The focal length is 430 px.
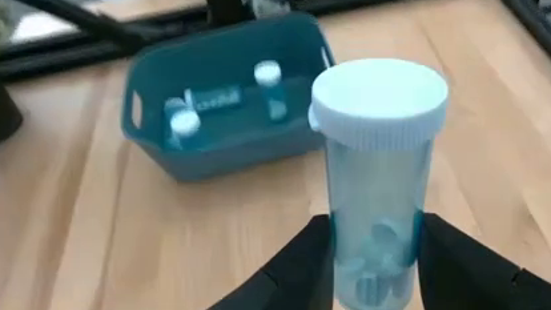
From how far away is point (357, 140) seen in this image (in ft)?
0.247

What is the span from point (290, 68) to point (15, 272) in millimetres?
341

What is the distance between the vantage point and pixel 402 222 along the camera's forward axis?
88mm

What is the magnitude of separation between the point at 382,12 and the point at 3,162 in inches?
19.84

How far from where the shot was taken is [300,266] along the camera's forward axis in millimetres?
75

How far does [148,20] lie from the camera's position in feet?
2.125

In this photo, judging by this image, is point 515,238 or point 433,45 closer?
point 515,238

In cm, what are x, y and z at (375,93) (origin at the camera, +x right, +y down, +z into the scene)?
(1.8, -1.1, 7.7)

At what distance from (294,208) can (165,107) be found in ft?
0.647

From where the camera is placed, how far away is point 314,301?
0.223 ft

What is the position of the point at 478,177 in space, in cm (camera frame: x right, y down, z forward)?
(18.7, 2.1, 37.6)

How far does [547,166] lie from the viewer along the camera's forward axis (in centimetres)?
36.6

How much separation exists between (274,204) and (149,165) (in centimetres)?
15.4

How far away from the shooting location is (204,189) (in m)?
0.441

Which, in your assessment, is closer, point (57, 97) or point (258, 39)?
point (258, 39)

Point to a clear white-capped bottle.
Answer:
(374, 186)

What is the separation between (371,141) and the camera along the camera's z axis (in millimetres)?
74

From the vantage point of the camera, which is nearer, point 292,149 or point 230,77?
point 292,149
